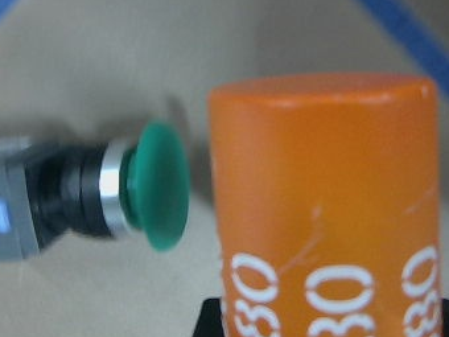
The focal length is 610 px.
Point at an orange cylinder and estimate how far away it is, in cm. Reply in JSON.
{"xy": [320, 229], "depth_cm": 10.4}
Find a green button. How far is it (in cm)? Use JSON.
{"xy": [50, 197], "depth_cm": 19.3}
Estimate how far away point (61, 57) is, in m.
0.211
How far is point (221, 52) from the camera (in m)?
0.209
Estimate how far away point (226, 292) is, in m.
0.122
